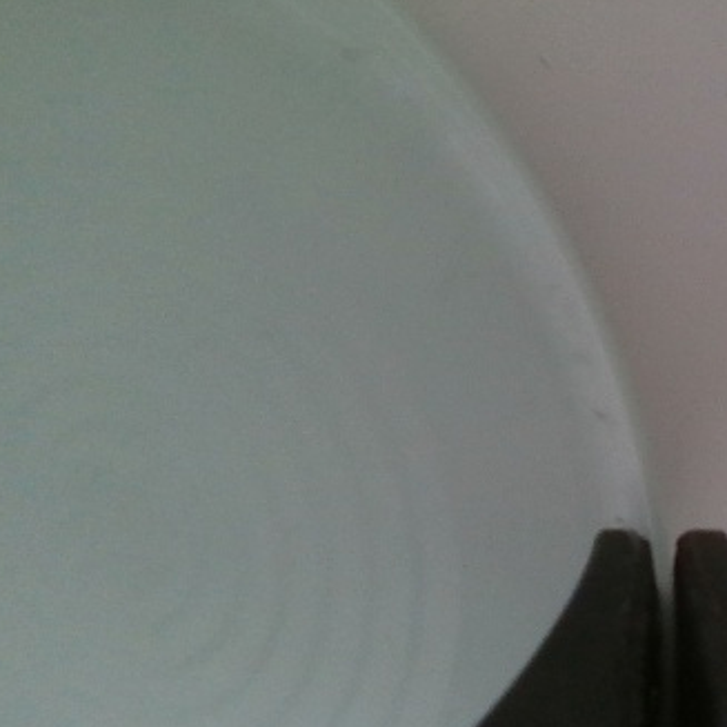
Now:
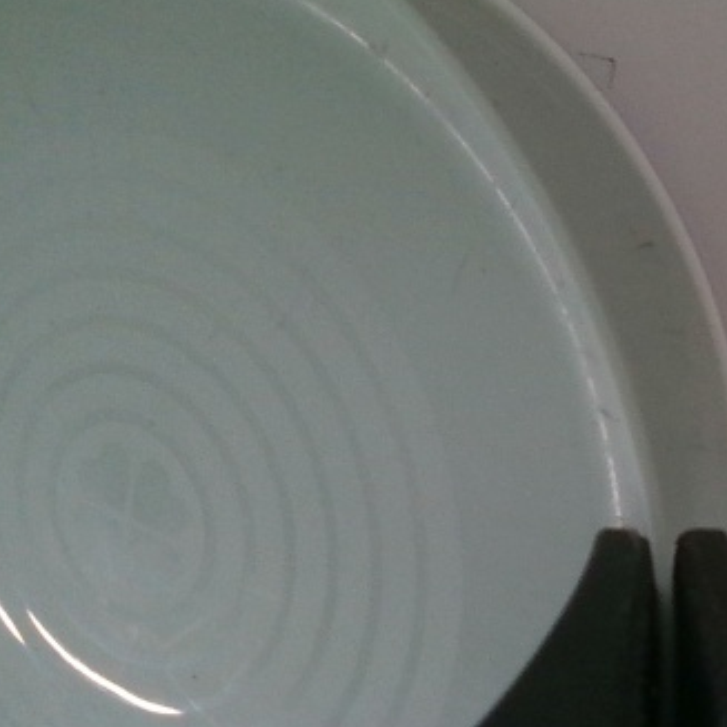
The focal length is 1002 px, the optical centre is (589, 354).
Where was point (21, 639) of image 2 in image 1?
out of view
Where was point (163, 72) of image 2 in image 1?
out of view
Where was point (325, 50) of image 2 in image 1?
out of view
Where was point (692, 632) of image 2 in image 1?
on the gripper
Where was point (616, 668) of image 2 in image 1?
on the gripper
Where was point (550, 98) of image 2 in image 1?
out of view
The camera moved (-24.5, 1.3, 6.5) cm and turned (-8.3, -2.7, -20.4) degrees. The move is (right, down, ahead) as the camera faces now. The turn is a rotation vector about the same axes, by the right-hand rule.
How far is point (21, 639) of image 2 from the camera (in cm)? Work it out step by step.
In image 1: out of view, so can't triangulate
Depth ≈ 17.4 cm
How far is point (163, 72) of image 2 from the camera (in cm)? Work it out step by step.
In image 1: out of view, so can't triangulate
Depth ≈ 14.6 cm
